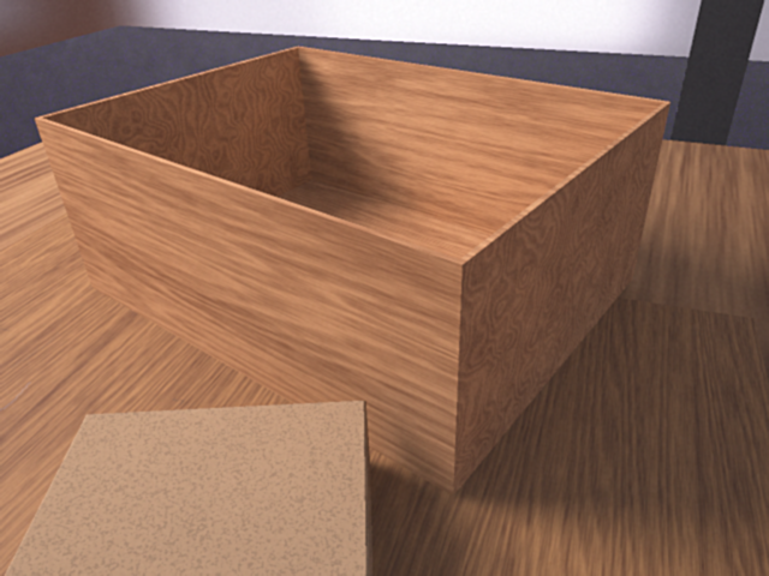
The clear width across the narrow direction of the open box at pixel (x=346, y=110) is 0.163 m.
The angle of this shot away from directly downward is 57 deg.
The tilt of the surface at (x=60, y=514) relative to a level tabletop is 0 deg.
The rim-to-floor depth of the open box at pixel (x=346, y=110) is 0.088 m.
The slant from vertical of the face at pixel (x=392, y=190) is 0 deg.
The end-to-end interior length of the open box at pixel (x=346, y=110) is 0.220 m.
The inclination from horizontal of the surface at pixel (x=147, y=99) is 90 deg.
